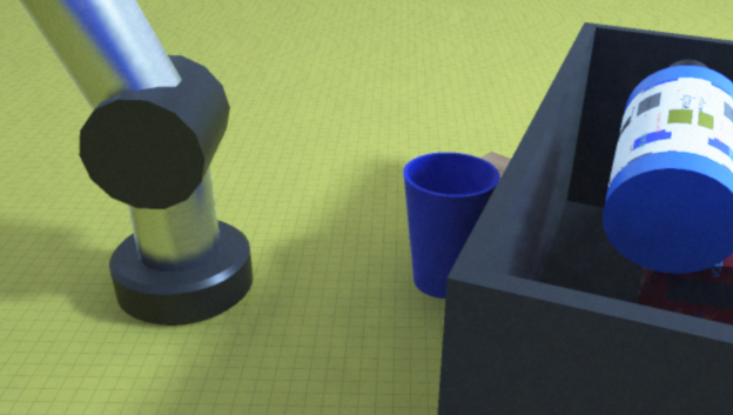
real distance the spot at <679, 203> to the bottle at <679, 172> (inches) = 0.8
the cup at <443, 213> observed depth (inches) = 19.7
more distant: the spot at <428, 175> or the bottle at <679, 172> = spot at <428, 175>
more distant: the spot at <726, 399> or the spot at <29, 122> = spot at <29, 122>
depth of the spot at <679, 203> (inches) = 13.6
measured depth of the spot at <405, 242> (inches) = 24.3
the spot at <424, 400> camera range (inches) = 17.9
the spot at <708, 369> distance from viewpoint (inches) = 10.1
